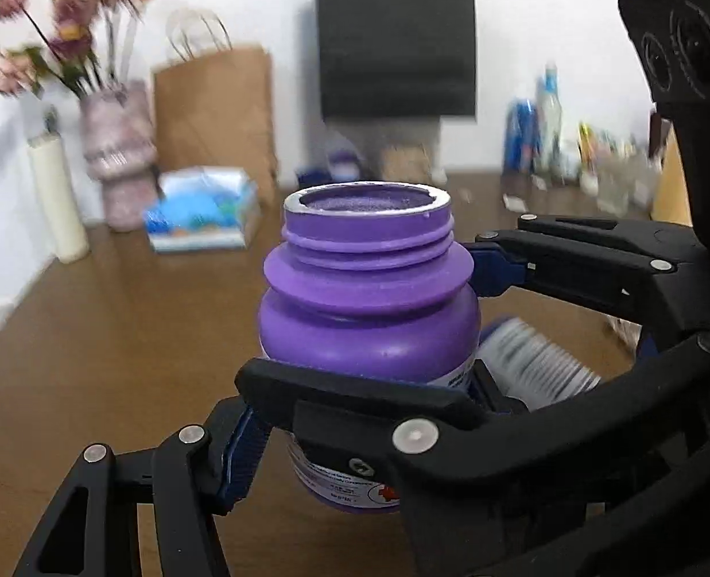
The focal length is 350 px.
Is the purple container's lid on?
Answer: No, its top is open.
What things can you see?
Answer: A purple container in a black gripper, a vase of flowers, a paper bag, a tissue box, a candle-like white cylinder, bottles and a can on a brown table.
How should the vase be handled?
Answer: Grip it gently and keep it upright.
Please estimate how far the point @ (395, 29) lies from the brown table @ (103, 345). Give it in centimetres. Return JSON.
Answer: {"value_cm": 55.5}
